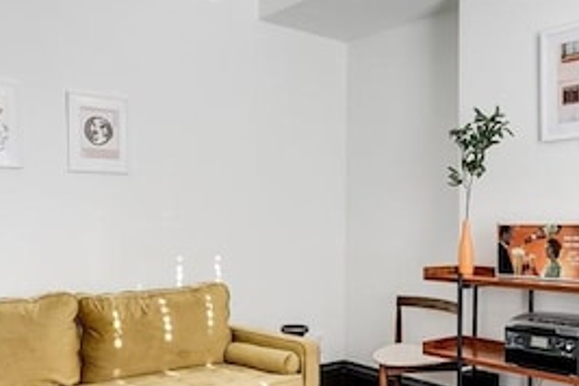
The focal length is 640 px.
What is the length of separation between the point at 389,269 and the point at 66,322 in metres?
2.05

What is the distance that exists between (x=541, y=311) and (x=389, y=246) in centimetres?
130

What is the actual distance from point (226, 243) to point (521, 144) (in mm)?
1763

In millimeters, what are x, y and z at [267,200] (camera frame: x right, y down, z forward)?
(-129, 59, 4053)

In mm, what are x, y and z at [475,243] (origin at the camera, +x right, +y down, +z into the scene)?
(979, 273, 3292)

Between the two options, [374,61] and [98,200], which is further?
[374,61]

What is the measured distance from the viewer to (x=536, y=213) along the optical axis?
2.99 m

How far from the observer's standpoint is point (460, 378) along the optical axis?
9.16 feet

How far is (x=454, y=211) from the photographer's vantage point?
3.70 metres

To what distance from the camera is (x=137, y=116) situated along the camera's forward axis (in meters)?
3.52

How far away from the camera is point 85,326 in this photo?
303cm

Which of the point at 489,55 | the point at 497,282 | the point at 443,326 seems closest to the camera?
the point at 497,282

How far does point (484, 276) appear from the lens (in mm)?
2883

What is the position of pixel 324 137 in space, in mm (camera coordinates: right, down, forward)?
(244, -362, 4373)

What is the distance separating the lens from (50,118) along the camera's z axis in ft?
10.6

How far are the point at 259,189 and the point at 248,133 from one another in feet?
1.15

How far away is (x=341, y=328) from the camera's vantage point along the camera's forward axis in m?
4.39

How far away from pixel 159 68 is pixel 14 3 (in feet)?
2.54

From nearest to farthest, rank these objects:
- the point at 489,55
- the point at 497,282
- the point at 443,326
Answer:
the point at 497,282 → the point at 489,55 → the point at 443,326

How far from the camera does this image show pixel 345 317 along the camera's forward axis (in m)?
4.40

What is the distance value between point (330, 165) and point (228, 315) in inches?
55.2

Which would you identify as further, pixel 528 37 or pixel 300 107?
pixel 300 107
